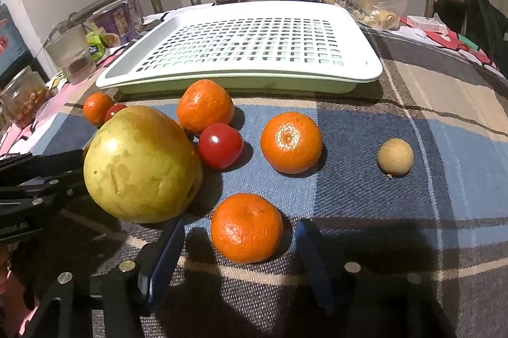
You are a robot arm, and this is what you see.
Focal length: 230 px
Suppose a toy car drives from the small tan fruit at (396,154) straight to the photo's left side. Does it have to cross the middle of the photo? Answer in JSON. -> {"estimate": "yes"}
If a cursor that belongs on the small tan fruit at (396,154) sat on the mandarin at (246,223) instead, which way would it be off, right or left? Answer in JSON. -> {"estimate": "left"}
